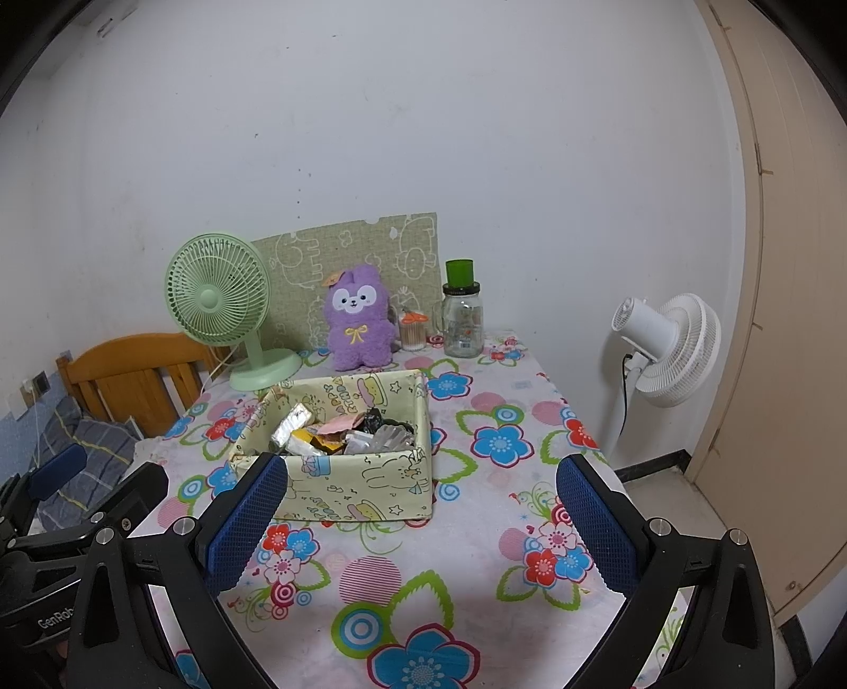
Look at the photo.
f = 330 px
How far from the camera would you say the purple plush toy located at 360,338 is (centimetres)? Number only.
61.8
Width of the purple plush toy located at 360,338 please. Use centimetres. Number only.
12.5
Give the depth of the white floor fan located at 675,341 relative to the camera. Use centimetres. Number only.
57.5
